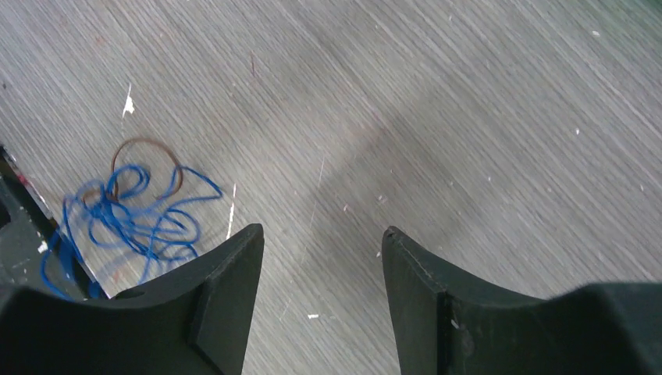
Length of the straight line joining pixel 268,342 and pixel 407,25?
[A] 45.2 cm
[B] 21.6 cm
[C] 10.4 cm
[D] 5.0 cm
Answer: B
From where this photo was taken, how far away is pixel 250,182?
[A] 22.0 cm
[B] 42.9 cm
Answer: A
How far into the scene is pixel 268,342, counting from the camera?
[A] 22.0 cm
[B] 95.4 cm
[C] 58.5 cm
[D] 35.8 cm
Answer: A
